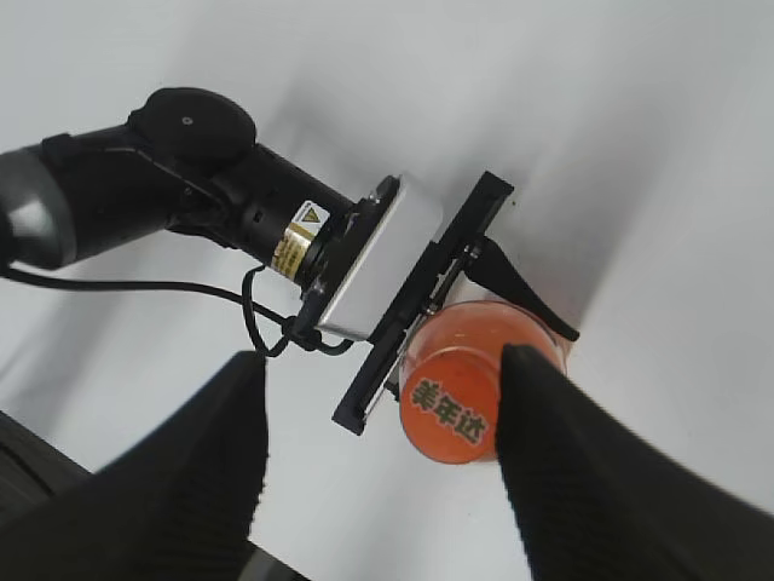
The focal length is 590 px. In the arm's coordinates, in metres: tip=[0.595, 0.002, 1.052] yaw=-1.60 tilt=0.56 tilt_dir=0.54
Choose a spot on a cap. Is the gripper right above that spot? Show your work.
Cap: pixel (454, 406)
Spot straight below the gripper: (456, 353)
Offset right in the image ≈ -0.001 m
Offset up in the image ≈ -0.017 m
Image right, in the arm's axes = (cos(yaw), sin(yaw)) = (cos(-1.60), sin(-1.60)) = (-0.029, -1.000)
Image up, in the arm's axes = (-sin(yaw), cos(yaw)) = (1.000, -0.029)
Move = offset right × image right + offset up × image up = -0.001 × (-0.029, -1.000) + (-0.017) × (1.000, -0.029) = (-0.017, 0.001) m
New position = tip + move = (0.595, 0.002) + (-0.017, 0.001) = (0.578, 0.003) m
Length of the move = √((-0.017)² + 0.001²) = 0.017 m
Lined up (within 0.02 m)? 0.017 < 0.02, so yes
